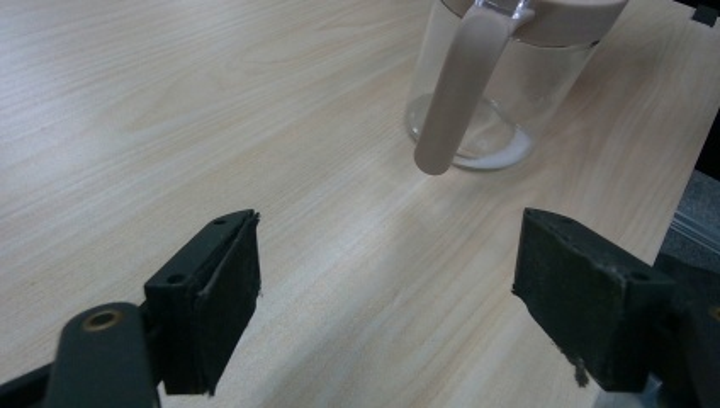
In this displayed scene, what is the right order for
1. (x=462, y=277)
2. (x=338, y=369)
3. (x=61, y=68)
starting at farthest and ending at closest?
(x=61, y=68), (x=462, y=277), (x=338, y=369)

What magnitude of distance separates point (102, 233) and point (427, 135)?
0.146 m

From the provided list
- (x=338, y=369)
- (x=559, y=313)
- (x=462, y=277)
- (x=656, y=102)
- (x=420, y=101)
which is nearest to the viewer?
(x=559, y=313)

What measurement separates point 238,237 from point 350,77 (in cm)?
19.2

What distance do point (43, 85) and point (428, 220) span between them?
23.0 centimetres

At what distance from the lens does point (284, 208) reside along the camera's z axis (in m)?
0.177

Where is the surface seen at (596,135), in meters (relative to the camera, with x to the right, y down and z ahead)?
(0.156, -0.046, 0.242)

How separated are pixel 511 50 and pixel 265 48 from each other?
0.177 meters

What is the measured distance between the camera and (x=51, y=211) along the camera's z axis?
0.161m

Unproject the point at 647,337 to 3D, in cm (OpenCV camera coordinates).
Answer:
(5.2, 2.4, 6.6)

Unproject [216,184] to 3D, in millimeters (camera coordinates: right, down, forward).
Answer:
(-71, -10, 181)

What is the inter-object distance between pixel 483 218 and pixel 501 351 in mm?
66

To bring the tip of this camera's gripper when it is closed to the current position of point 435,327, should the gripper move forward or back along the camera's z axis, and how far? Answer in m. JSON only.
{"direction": "forward", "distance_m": 0.036}

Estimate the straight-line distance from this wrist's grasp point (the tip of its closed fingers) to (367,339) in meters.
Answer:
0.054

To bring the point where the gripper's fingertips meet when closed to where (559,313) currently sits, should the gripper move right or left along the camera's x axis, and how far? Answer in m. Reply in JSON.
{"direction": "right", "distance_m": 0.035}

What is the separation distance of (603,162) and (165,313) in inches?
9.81

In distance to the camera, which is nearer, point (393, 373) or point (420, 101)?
point (393, 373)

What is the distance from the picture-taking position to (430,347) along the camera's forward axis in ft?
0.472

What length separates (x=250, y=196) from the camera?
17.9 centimetres

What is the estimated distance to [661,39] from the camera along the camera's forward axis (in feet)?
1.149

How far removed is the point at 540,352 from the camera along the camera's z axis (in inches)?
5.82

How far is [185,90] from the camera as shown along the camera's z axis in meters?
0.222

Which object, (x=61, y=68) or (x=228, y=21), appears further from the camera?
(x=228, y=21)

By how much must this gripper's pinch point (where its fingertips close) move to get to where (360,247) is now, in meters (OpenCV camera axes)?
(-0.009, 0.012, 0.055)

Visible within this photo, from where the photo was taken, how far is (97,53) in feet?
0.767

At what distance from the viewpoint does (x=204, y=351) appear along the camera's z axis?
0.066m
